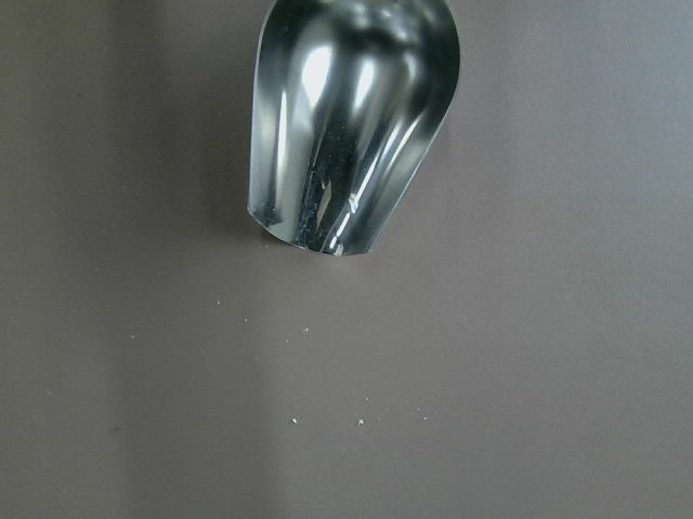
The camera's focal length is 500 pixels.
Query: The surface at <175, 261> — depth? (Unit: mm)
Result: ~290 millimeters.
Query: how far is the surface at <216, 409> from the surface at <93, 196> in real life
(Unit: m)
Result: ~0.143 meters.
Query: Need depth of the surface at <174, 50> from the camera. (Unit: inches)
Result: ~10.9 inches.
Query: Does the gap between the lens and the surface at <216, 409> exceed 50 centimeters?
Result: No.
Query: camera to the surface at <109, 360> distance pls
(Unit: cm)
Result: ~29.6 centimeters.
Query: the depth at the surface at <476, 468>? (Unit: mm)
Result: ~304 millimeters.
